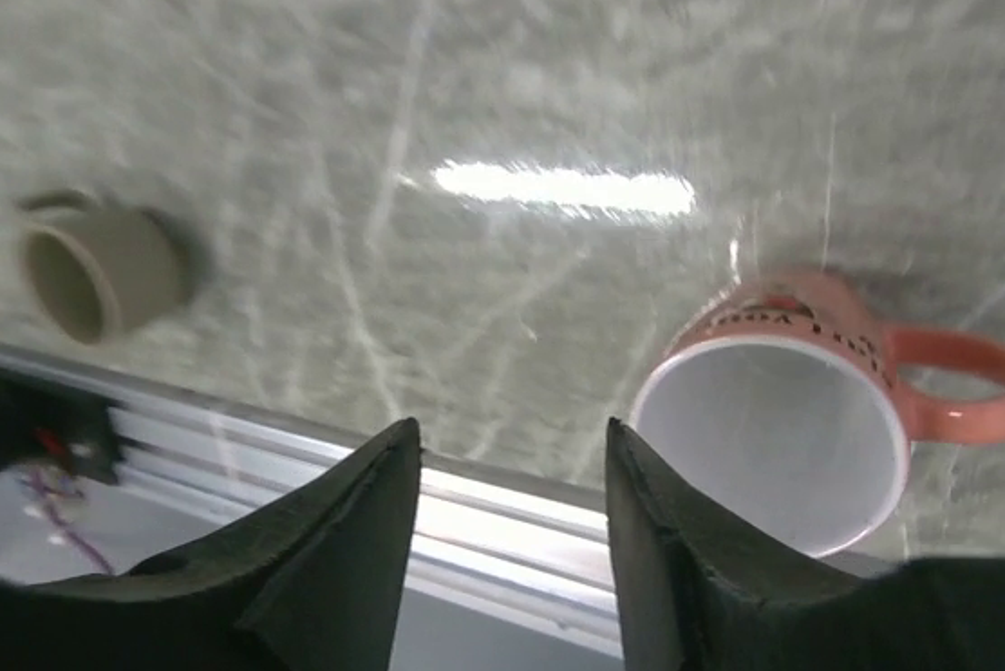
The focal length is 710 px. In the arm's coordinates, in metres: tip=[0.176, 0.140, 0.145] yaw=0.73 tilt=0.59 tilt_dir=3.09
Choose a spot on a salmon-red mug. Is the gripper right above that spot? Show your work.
Salmon-red mug: pixel (799, 465)
Where the gripper would land: (683, 248)
Error right in the picture ≈ 0.055 m
Error up in the picture ≈ -0.030 m
Picture right, in the arm's axes = (cos(yaw), sin(yaw)) = (cos(0.73), sin(0.73)) = (0.745, 0.667)
Picture up, in the arm's axes = (-sin(yaw), cos(yaw)) = (-0.667, 0.745)
Move = error right × picture right + error up × picture up = 0.055 × (0.745, 0.667) + (-0.030) × (-0.667, 0.745) = (0.061, 0.014) m
New position = tip + move = (0.176, 0.140) + (0.061, 0.014) = (0.237, 0.154) m
Distance to move = √(0.061² + 0.014²) = 0.063 m
Lined up (within 0.02 m)? 0.063 ≥ 0.02, so no
